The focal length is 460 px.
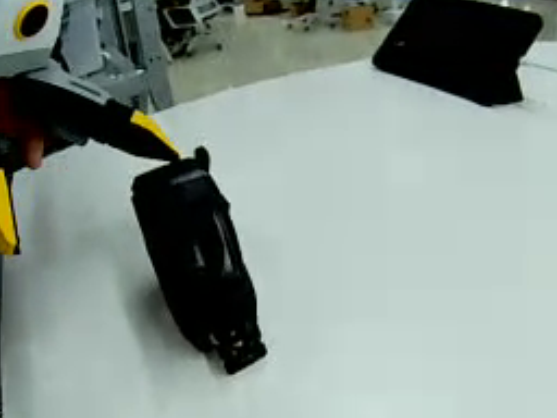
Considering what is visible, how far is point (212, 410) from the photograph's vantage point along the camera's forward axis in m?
0.211

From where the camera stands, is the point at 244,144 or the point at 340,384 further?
the point at 244,144

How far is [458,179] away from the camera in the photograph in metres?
0.370

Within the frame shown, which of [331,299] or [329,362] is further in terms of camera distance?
[331,299]

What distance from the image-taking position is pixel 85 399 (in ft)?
0.735

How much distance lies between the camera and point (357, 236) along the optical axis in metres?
0.317

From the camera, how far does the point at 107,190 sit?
42.8cm

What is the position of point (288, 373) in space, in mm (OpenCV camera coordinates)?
(4, 83, 225)

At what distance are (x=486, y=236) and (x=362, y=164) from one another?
13.9 cm

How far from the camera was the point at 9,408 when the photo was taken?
0.222 m

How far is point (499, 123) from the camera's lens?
47.3 cm

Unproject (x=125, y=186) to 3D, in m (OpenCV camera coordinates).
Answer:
(-0.148, -0.025, 0.431)

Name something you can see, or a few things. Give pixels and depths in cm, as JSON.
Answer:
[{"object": "tape measure", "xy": [192, 255], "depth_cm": 22.5}]

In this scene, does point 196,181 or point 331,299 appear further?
point 331,299

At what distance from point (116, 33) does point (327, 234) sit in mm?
1255

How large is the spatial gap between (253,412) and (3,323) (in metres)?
0.205

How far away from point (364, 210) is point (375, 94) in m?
0.274

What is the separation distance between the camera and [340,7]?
3.854 meters
